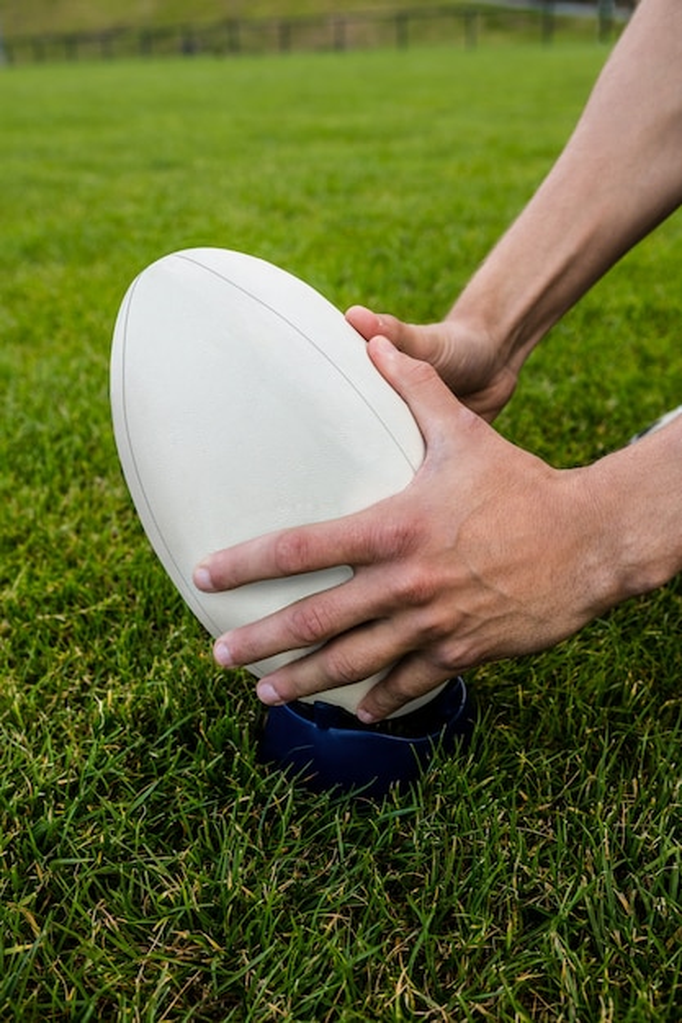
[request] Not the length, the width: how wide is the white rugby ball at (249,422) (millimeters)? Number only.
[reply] 156
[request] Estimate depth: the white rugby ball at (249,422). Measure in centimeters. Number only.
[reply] 84.6
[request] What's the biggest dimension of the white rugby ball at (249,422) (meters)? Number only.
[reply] 0.265
